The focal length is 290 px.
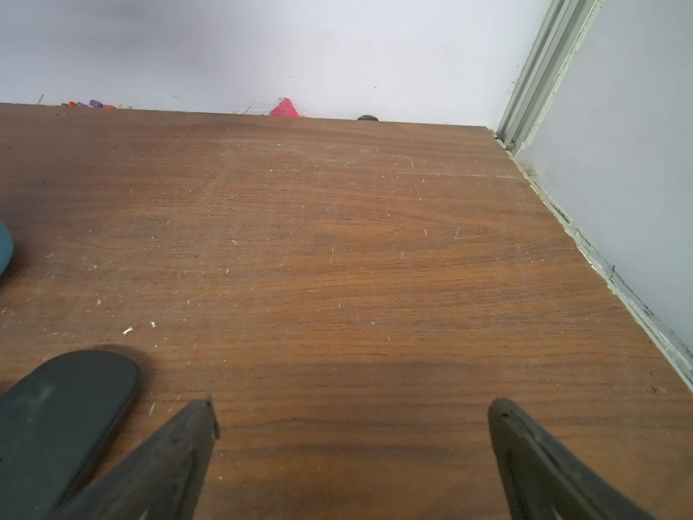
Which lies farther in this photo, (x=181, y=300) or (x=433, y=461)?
(x=181, y=300)

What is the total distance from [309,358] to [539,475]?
13.0cm

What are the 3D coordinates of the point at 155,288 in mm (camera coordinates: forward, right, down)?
(204, -134, 18)

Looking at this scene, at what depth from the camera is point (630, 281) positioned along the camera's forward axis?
26.4cm

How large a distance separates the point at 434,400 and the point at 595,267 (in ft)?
0.68

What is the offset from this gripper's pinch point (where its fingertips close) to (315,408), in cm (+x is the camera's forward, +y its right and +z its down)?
(6.9, -1.8, 2.9)

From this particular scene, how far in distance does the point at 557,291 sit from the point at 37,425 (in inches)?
13.20

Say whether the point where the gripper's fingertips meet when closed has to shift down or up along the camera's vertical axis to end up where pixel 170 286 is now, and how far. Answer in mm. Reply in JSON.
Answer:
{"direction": "up", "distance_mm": 32}

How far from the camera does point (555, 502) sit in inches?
2.74

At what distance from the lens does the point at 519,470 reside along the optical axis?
0.274ft

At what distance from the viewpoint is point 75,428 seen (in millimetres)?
136

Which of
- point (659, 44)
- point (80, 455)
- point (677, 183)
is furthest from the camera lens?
point (659, 44)

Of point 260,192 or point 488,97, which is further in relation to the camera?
point 488,97

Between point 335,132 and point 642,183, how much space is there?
32.0cm

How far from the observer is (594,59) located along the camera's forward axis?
1.063ft

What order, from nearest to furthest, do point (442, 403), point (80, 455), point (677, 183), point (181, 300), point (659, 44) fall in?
point (80, 455)
point (442, 403)
point (181, 300)
point (677, 183)
point (659, 44)

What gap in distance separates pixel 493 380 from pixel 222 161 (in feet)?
1.01

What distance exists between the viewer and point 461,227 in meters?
0.28

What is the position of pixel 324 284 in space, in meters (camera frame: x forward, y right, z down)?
(0.219, -0.017, 0.017)

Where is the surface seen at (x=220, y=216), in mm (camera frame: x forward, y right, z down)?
(255, -111, -35)

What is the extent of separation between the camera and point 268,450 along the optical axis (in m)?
0.15

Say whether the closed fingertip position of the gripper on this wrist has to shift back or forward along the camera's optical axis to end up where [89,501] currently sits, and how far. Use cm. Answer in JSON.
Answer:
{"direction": "back", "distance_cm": 3.4}

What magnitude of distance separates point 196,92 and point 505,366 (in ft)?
1.44

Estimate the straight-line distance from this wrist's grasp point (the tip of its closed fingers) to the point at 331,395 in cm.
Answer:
7.8

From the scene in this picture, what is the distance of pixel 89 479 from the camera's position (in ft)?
0.45

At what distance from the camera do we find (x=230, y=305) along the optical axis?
0.658 ft
